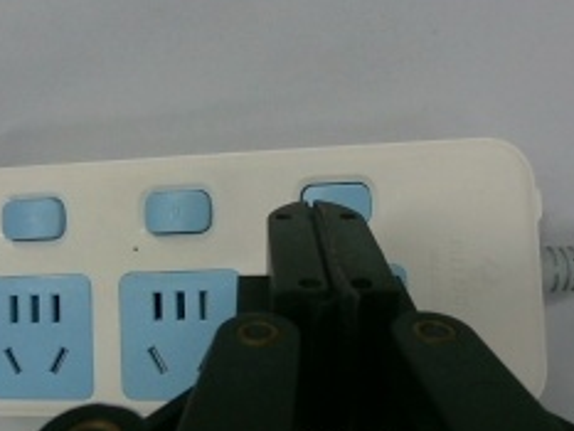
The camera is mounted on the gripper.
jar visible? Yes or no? no
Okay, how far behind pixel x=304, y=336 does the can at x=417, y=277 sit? There isn't a can in this view.
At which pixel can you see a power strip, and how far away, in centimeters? x=119, y=195, 14.6 cm
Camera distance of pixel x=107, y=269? around 14.5 cm
